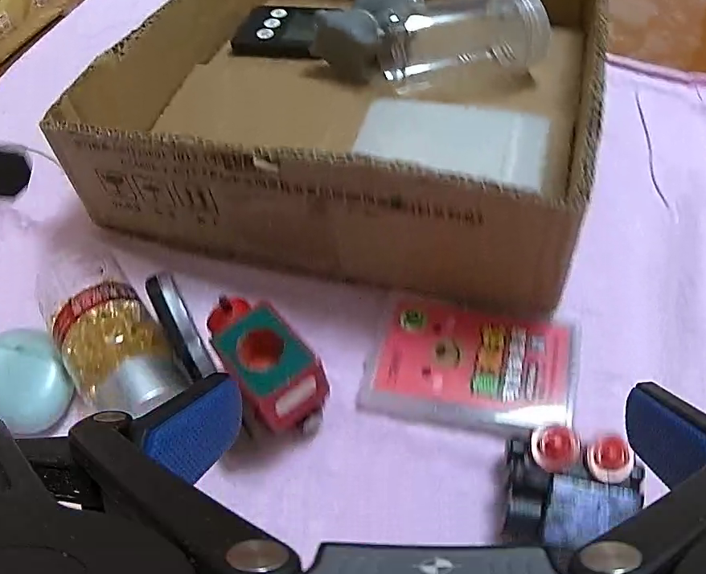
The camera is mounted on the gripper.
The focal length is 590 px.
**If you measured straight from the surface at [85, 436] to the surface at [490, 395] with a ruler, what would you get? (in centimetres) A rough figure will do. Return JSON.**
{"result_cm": 18}

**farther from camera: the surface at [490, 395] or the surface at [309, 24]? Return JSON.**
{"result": "surface at [309, 24]"}

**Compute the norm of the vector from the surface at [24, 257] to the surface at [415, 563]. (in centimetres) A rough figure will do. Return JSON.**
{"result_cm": 32}

